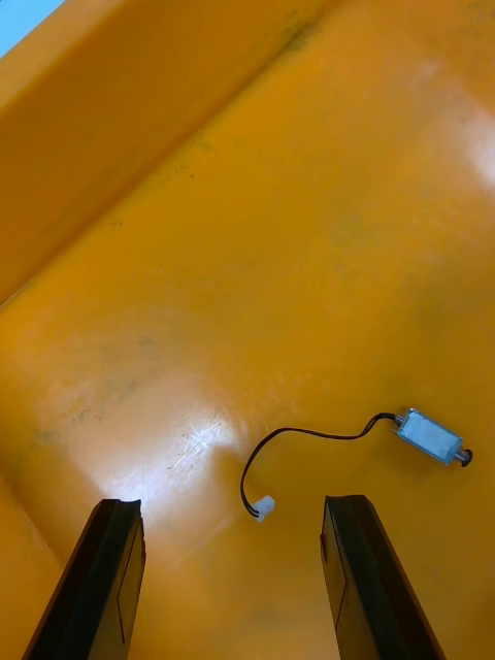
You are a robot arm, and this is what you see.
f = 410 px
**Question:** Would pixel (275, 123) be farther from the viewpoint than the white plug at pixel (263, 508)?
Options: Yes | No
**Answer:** Yes

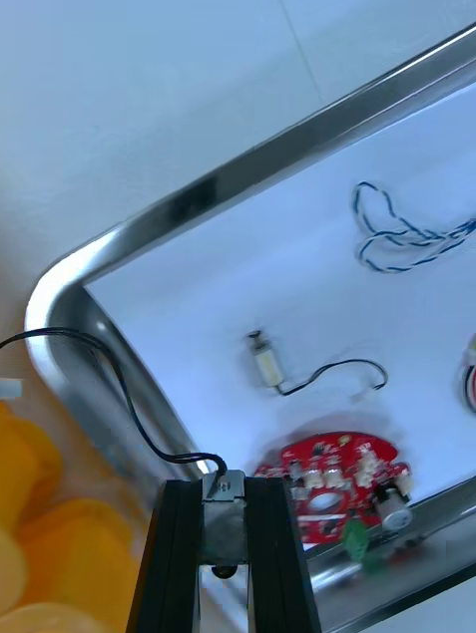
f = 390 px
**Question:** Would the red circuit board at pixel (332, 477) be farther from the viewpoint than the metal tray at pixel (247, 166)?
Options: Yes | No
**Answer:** Yes

